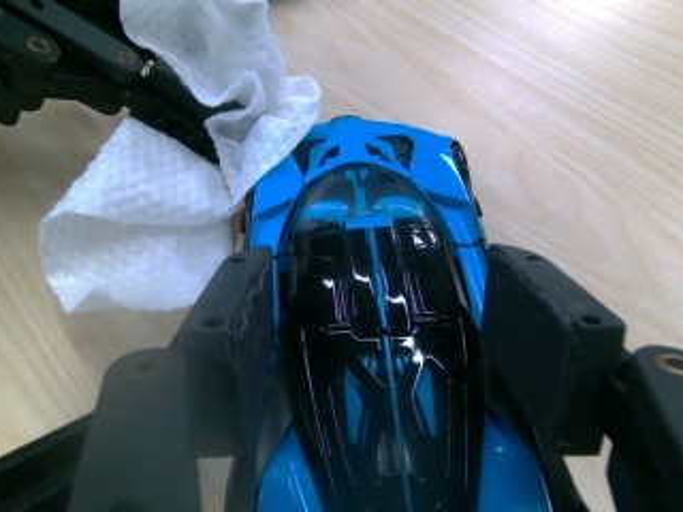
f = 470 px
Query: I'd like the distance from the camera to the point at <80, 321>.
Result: 0.137 m
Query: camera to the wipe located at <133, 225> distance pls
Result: 0.130 m
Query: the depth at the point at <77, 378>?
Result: 0.127 m
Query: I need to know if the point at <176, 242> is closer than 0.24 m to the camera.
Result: yes
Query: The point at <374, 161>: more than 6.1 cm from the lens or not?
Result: yes
